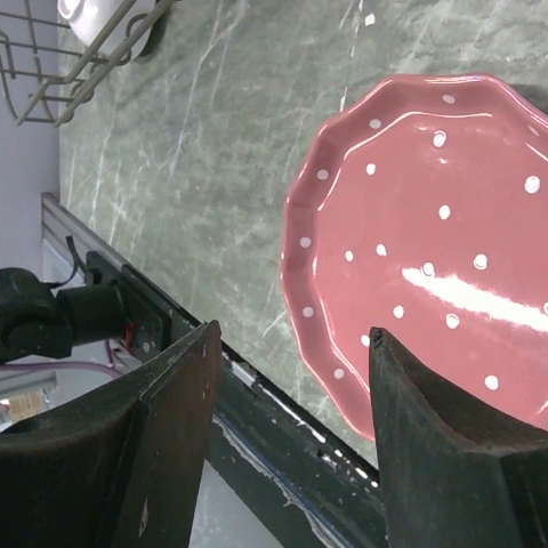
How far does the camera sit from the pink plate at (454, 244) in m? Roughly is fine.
0.24 m
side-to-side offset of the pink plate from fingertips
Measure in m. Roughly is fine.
0.07 m to the right
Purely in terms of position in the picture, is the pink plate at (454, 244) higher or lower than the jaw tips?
higher
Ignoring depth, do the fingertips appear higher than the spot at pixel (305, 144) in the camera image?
no
